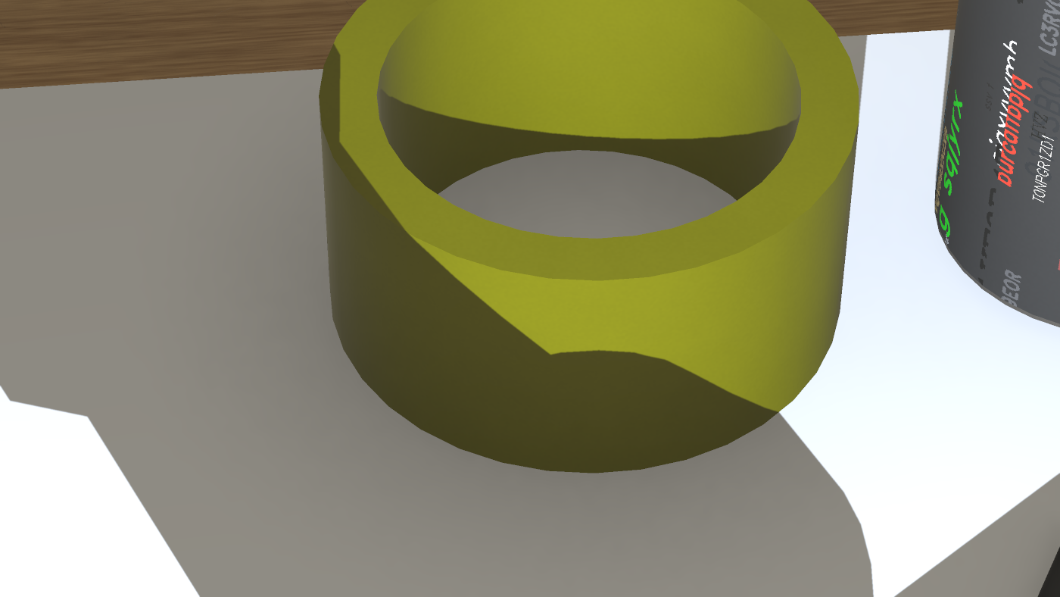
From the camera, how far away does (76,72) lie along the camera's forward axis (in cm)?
167.3

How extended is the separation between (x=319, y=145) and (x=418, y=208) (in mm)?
88

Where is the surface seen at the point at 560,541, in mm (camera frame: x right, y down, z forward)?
(5, 43, 561)

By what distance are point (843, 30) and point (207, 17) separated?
338mm

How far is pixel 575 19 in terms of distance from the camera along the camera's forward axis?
61.0cm

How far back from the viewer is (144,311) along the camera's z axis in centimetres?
60.1

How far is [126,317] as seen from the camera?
60.0 centimetres

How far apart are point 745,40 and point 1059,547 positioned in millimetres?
112

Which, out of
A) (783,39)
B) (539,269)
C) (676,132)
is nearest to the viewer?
(539,269)

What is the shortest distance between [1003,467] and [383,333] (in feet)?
0.37

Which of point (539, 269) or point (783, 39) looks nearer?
point (539, 269)

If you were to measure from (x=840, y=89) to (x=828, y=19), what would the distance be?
1.14 metres

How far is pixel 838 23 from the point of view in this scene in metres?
1.70

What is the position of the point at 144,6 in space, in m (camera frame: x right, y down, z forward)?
(-0.206, -0.156, 1.712)

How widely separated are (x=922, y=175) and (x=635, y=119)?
2.27 inches

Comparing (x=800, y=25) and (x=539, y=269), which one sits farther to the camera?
(x=800, y=25)

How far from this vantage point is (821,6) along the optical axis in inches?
67.45

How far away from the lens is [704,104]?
61.5 centimetres

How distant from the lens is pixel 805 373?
1.920 ft

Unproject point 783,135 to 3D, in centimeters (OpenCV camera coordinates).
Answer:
(4.7, -3.0, 59.4)

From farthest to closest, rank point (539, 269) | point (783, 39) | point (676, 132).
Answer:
point (676, 132) > point (783, 39) > point (539, 269)

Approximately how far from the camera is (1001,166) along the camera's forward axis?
0.58 meters
